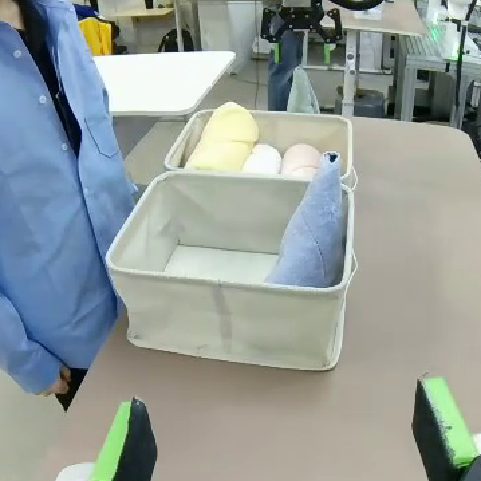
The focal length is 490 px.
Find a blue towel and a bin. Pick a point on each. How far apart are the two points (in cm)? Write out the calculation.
Blue towel: pixel (311, 244), depth ≈ 58.3 cm
Bin: pixel (193, 257), depth ≈ 74.9 cm
Offset in the image plane ≈ 15.6 cm
Depth offset = 74.9 − 58.3 = 16.6 cm
Straight-line distance = √(offset in the image plane² + depth offset²) = √(15.6² + 16.6²) = 22.8 cm
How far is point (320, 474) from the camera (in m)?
0.479
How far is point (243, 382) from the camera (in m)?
0.577
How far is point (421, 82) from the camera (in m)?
3.151
